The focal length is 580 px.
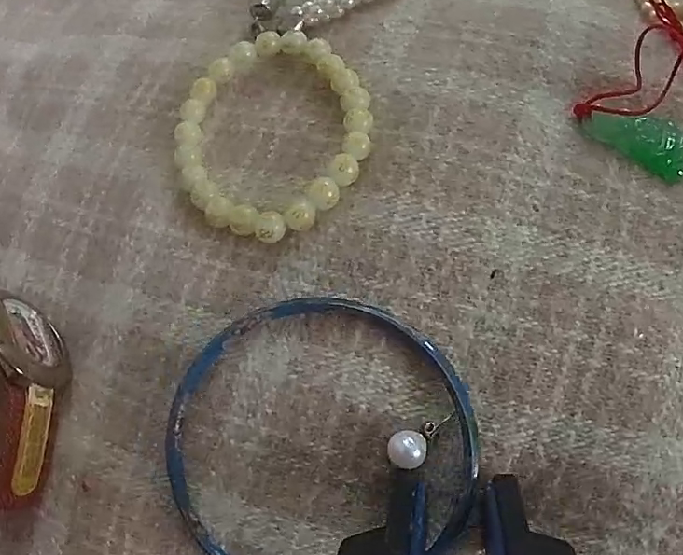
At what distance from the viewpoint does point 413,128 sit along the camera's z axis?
0.450ft

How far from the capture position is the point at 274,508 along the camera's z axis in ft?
0.366

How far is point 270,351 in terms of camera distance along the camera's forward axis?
0.123 m

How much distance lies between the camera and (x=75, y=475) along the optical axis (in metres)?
0.121

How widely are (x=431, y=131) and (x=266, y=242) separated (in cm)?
4.7

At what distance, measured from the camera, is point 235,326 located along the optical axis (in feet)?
0.411

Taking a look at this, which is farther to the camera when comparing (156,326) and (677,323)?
(156,326)

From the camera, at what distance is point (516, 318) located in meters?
0.115

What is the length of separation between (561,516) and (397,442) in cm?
3.6

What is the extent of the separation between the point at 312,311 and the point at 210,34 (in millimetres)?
96

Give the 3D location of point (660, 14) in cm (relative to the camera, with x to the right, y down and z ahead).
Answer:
(8.8, -8.0, 13.7)

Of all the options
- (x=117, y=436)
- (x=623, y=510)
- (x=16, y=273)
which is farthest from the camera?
(x=16, y=273)

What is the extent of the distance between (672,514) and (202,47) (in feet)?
0.566

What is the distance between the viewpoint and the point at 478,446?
10.8 cm

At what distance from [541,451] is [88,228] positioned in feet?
0.409

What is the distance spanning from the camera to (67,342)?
0.439ft

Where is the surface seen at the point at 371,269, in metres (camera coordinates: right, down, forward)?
(0.007, -0.002, 0.125)

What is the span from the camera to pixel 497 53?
14.1 cm

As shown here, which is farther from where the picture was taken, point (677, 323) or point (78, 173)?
point (78, 173)

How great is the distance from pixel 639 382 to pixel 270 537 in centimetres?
8.4

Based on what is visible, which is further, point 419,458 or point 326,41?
point 326,41

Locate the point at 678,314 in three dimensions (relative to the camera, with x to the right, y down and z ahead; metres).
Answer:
(0.072, 0.007, 0.108)

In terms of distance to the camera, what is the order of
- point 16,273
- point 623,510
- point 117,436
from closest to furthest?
1. point 623,510
2. point 117,436
3. point 16,273
